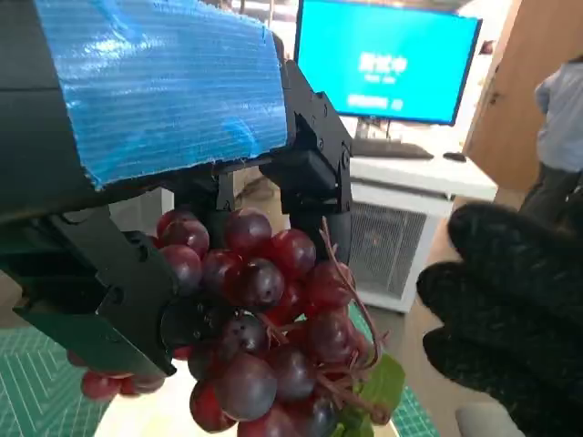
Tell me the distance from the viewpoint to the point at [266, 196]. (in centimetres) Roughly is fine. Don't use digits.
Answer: Three hundred thirteen centimetres
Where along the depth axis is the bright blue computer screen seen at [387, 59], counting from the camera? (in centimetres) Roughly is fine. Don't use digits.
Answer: One hundred twenty-one centimetres
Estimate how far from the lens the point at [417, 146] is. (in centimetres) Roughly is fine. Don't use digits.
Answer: One hundred forty-one centimetres
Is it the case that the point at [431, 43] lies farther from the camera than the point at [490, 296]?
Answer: Yes
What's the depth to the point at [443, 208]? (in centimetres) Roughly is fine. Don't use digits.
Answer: One hundred twenty centimetres
